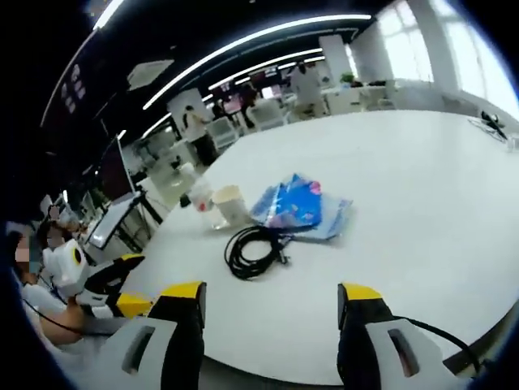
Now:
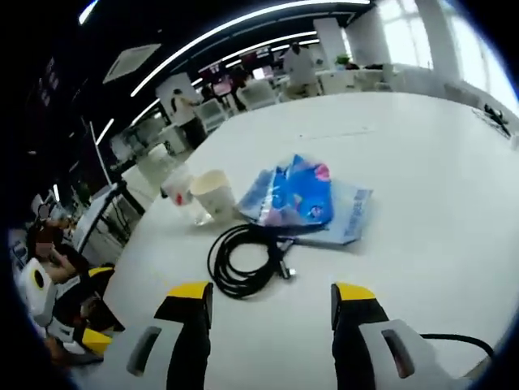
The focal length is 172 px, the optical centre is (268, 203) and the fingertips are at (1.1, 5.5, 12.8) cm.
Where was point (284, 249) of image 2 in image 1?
[284, 243]
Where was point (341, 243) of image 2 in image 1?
[325, 238]
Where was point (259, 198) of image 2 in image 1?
[266, 207]
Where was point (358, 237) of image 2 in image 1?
[337, 234]
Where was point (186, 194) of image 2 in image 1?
[208, 202]
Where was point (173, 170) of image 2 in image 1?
[196, 183]
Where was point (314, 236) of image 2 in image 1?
[305, 234]
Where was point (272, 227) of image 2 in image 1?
[274, 228]
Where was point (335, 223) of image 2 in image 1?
[322, 224]
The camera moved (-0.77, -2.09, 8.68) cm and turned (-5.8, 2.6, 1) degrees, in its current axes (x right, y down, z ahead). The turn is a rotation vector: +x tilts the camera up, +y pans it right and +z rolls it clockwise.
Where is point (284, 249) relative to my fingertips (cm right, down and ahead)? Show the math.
Match in image 1: (284, 243)
Lens distortion: small
Corrected for the turn = (284, 243) rotated by (5.8, -2.6, -1) degrees = (276, 225)
Disparity in y = 225 - 249 = -24 px
Pixels from centre = 225 - 203 = 22 px
Depth = (focal length × move down - pixels from centre × move ahead) / disparity = (172 × (-2.09) - 22 × 8.68) / (-24) = (-359.48 - 190.96) / (-24) = -550.44 / (-24) = 22.9 cm
Right of the camera ≈ 2.3 cm
Down from the camera ≈ 6.3 cm
Offset = (right, down, depth) - fingertips = (2.3, 6.3, 22.9) - (1.1, 5.5, 12.8) = (1.2, 0.8, 10.1) cm
Between the fingers? no
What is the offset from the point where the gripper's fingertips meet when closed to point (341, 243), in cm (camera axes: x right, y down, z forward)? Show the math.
Match in image 1: (325, 238)
Lens distortion: too large to triangulate
Estimated depth ≈ 19.8 cm
Right of the camera ≈ 9.3 cm
Down from the camera ≈ 5.0 cm
Offset = (right, down, depth) - fingertips = (9.3, 5.0, 19.8) - (1.1, 5.5, 12.8) = (8.2, -0.5, 7.0) cm
Between the fingers? no
